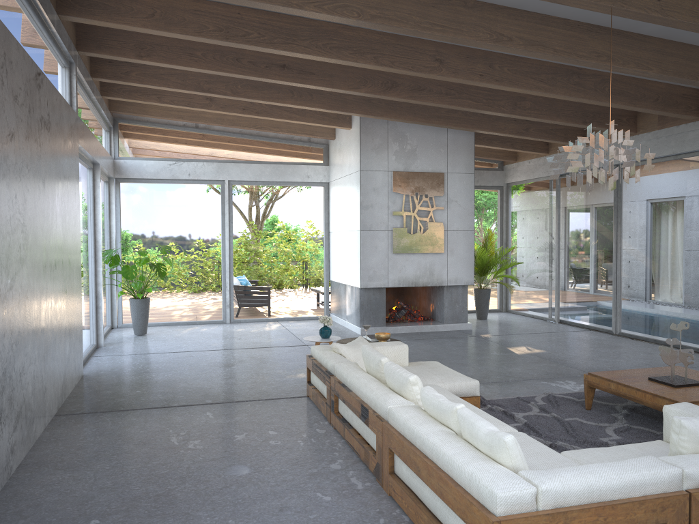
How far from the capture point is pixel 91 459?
432 cm

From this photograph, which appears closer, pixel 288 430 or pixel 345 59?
pixel 288 430

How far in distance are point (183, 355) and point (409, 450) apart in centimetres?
551

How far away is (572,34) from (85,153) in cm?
591

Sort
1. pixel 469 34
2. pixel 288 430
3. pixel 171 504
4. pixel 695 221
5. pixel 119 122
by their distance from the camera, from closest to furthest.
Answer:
pixel 171 504
pixel 288 430
pixel 469 34
pixel 695 221
pixel 119 122

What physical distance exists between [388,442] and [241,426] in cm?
183

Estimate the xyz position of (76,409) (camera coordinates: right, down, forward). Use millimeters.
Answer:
(-2537, 1365, 5616)

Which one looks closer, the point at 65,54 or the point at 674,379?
the point at 674,379

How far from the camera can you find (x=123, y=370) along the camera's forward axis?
23.8 feet

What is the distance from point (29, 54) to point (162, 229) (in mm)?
6107

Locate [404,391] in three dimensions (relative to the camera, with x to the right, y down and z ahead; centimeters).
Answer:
(36, 86, 400)

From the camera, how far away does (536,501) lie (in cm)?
256

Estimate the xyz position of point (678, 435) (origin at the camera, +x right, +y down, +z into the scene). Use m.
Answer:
(1.63, 0.86, 3.01)

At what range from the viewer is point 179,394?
6.15m

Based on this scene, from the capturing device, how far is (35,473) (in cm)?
407

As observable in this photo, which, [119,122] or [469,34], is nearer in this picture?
[469,34]

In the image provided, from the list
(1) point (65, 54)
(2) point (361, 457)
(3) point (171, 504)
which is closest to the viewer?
(3) point (171, 504)

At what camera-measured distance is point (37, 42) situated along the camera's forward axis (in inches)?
212

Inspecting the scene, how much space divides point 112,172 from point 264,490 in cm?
825

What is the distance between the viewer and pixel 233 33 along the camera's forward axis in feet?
20.7

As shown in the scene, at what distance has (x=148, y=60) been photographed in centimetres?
719

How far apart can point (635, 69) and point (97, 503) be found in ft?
20.4

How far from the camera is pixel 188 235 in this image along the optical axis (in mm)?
11188
